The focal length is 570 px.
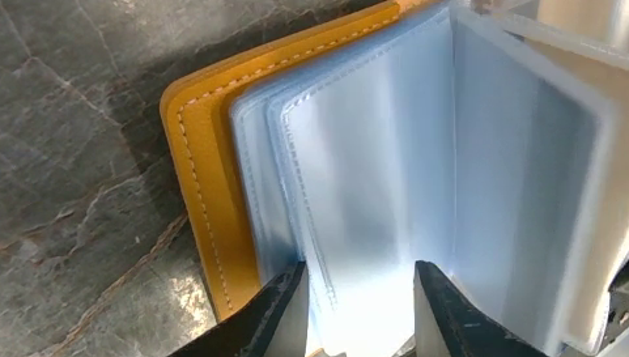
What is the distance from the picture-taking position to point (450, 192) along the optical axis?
160 mm

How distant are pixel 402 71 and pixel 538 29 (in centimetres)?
3.1

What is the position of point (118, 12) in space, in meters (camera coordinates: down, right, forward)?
(-0.028, -0.033, 0.100)

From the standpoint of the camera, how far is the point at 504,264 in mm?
152

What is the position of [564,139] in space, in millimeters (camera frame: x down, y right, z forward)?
(-8, 53, 116)

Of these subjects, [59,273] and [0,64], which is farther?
[59,273]

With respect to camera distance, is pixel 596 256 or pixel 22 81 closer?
pixel 22 81

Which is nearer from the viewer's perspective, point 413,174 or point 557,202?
point 557,202

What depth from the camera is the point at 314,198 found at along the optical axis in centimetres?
13.1

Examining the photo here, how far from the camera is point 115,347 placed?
0.13m

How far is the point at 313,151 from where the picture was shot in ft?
0.41

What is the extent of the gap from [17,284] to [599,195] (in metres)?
0.12

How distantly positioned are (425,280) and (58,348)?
80 millimetres

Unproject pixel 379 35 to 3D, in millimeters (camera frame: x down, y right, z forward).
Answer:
(-31, 15, 126)

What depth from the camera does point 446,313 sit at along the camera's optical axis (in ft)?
0.33

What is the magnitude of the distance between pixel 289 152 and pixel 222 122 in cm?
1.5

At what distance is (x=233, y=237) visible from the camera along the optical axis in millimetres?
128

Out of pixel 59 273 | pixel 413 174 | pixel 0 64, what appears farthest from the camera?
pixel 413 174

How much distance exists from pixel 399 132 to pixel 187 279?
2.43 inches

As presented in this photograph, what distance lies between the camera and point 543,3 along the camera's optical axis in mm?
145

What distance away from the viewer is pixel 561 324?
0.14 meters

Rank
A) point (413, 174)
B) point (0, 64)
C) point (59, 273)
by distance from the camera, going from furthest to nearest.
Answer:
1. point (413, 174)
2. point (59, 273)
3. point (0, 64)

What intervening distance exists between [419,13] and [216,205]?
6.4 centimetres
